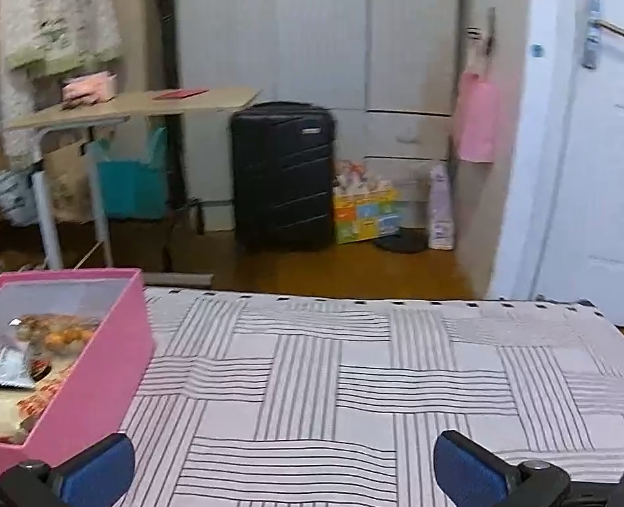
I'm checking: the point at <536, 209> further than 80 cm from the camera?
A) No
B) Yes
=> B
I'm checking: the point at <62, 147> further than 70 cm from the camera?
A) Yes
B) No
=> A
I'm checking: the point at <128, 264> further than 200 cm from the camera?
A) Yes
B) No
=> B
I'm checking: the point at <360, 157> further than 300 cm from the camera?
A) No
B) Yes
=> A
